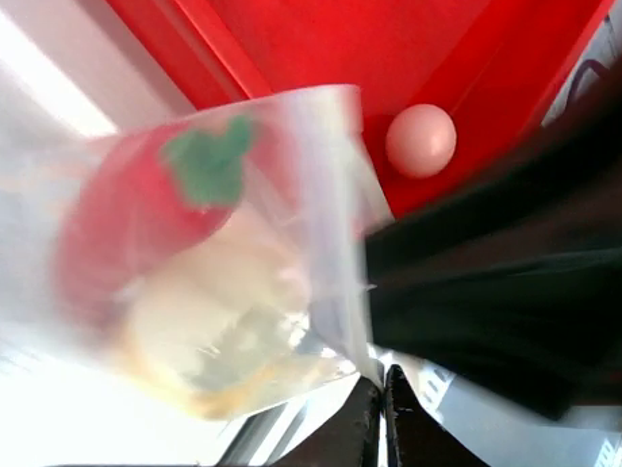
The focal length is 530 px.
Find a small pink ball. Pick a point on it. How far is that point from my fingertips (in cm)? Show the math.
Where the fingertips would meet: at (378, 369), depth ≈ 14.9 cm
Small pink ball: at (421, 137), depth ≈ 34.5 cm
Ahead = object depth − fingertip depth = 34.5 − 14.9 = 19.6 cm
Right of the fingertips ≈ 2.5 cm
Down from the fingertips ≈ -12.8 cm
Distance = √(ahead² + right² + down²) = √(19.6² + 2.5² + (-12.8)²) = 23.5 cm
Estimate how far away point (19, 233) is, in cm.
23.0
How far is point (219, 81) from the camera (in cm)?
23.2
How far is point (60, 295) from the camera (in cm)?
23.9
